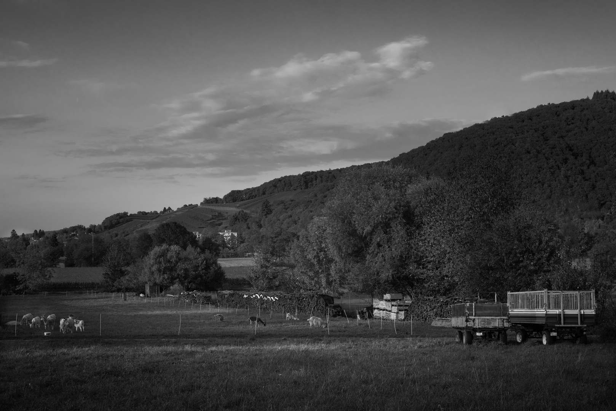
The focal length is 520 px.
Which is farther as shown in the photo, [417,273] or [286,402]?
[417,273]

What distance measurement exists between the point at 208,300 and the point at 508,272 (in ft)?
122

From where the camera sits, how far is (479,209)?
36.2 m

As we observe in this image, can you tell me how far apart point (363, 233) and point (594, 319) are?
76.9ft

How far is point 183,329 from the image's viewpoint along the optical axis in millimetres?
31734

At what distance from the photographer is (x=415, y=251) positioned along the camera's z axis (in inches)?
1583

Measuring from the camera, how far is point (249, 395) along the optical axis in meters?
11.9

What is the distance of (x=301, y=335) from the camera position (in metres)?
28.0

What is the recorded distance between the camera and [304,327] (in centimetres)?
3372

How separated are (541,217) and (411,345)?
15671mm

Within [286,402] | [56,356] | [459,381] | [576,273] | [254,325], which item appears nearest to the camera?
[286,402]

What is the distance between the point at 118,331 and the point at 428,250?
72.8ft

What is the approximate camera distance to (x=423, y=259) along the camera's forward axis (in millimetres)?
40031

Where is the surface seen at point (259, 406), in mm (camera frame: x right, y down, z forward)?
(-1053, 4321, 11188)

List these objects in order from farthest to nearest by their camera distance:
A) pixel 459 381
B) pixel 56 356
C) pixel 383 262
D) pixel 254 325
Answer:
pixel 383 262, pixel 254 325, pixel 56 356, pixel 459 381

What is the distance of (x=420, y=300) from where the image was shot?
126 feet

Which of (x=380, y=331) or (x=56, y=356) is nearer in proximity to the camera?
(x=56, y=356)

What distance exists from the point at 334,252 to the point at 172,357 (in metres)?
28.6

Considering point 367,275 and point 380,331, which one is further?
point 367,275

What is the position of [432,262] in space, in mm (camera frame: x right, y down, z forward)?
(9301, 4231, 38906)

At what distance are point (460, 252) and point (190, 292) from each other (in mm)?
39551

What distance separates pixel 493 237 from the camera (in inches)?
1248

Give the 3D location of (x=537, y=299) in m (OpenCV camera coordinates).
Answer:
(9.97, 4.10, 22.64)
